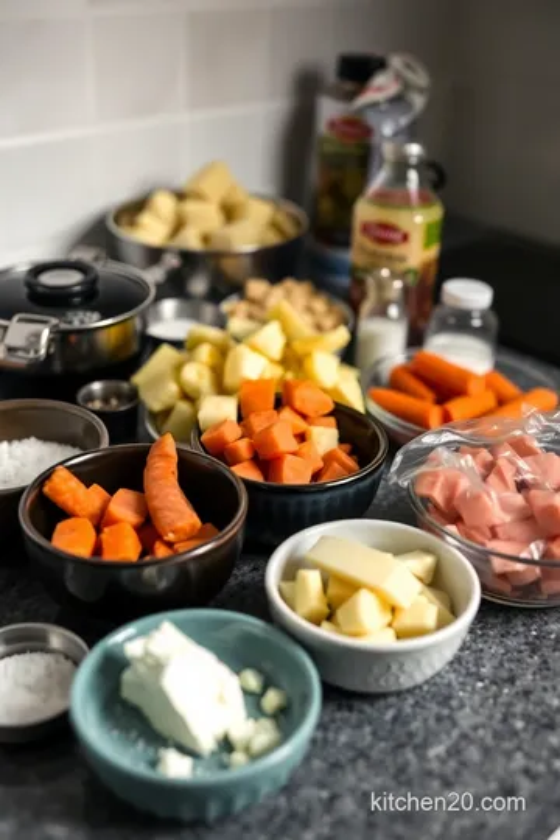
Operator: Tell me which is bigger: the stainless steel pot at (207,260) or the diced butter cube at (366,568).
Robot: stainless steel pot
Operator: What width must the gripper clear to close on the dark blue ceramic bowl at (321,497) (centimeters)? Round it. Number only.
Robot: 11
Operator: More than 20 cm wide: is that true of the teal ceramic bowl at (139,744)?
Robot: No
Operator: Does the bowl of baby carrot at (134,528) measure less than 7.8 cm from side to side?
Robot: No
